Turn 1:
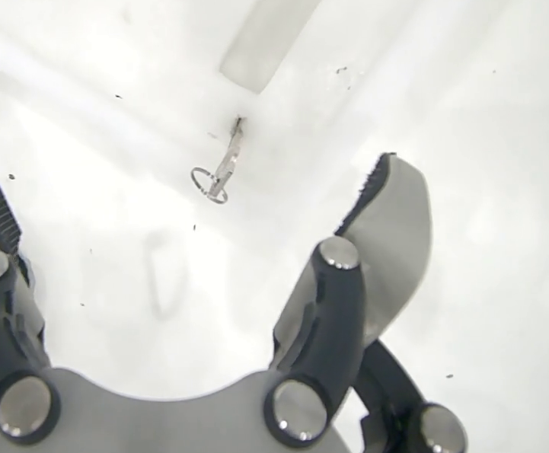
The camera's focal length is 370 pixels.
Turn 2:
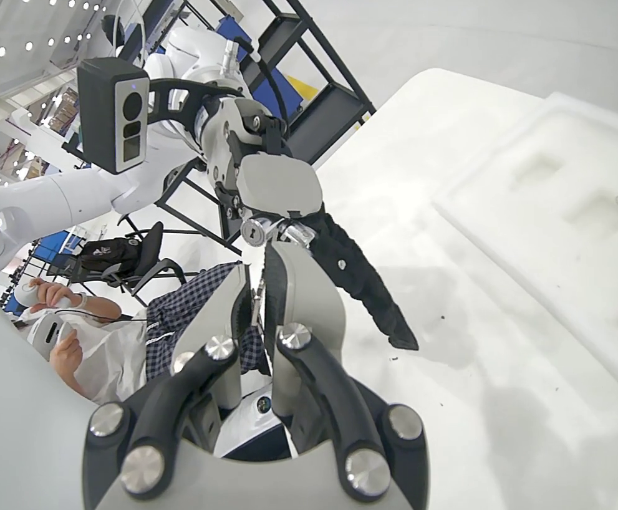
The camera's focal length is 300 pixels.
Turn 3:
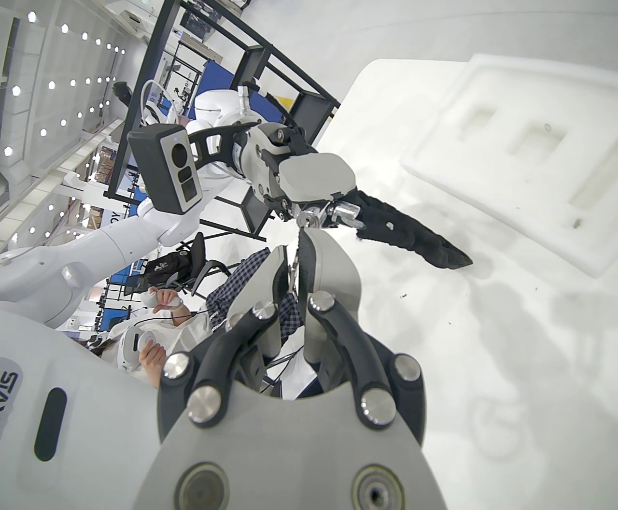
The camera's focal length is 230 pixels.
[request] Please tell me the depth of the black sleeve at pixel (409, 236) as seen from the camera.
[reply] 17.7 cm
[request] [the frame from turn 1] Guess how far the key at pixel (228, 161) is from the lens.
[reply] 17.1 cm
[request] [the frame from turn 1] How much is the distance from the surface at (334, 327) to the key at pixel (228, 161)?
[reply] 10.8 cm
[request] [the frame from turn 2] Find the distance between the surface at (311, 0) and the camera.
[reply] 361.4 cm
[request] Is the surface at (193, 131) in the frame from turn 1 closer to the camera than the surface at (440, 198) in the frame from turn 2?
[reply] Yes
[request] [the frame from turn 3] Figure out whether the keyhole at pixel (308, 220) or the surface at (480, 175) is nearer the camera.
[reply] The keyhole at pixel (308, 220)
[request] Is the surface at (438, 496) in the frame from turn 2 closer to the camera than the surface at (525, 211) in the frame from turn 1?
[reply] No
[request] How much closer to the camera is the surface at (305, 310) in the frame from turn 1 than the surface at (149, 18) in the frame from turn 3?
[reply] 429.4 cm
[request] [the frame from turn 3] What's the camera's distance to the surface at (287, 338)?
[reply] 86.1 cm
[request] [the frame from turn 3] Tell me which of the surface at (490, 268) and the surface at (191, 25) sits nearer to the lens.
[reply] The surface at (490, 268)
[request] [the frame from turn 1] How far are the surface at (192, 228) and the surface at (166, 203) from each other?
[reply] 2.3 cm
